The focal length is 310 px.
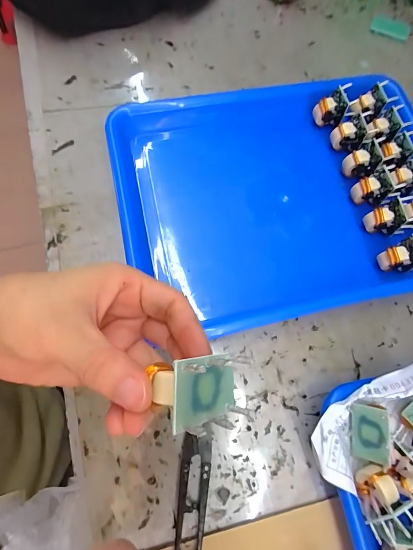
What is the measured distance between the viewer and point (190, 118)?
331 mm

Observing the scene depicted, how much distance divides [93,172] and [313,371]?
11.63 inches

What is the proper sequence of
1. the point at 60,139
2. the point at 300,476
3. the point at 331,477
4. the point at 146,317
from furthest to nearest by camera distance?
the point at 60,139 → the point at 300,476 → the point at 331,477 → the point at 146,317

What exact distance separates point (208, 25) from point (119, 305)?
1.348 feet

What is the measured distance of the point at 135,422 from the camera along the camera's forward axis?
0.433 ft

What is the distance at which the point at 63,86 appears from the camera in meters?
0.358

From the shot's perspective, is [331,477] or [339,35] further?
[339,35]

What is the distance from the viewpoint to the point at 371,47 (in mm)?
396

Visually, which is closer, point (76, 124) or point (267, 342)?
point (267, 342)

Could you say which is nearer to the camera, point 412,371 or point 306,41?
point 412,371

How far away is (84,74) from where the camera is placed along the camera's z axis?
36.6 cm

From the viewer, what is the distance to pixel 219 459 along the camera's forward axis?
0.257 m

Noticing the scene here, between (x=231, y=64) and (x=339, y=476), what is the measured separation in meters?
0.435

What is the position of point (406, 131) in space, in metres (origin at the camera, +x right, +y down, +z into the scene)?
(0.206, -0.149, 0.315)

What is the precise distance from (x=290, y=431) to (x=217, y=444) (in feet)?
0.203

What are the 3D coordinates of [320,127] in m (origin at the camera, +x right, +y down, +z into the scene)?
(0.129, -0.168, 0.349)

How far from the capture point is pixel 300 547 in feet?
0.832

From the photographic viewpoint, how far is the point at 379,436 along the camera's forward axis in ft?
0.772

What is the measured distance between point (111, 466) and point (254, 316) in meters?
0.163

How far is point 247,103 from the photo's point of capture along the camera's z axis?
1.079 ft

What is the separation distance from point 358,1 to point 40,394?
63.9 cm

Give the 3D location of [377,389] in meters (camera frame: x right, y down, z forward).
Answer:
(0.130, 0.086, 0.238)

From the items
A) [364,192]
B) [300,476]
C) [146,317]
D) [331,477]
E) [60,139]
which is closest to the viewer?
[146,317]
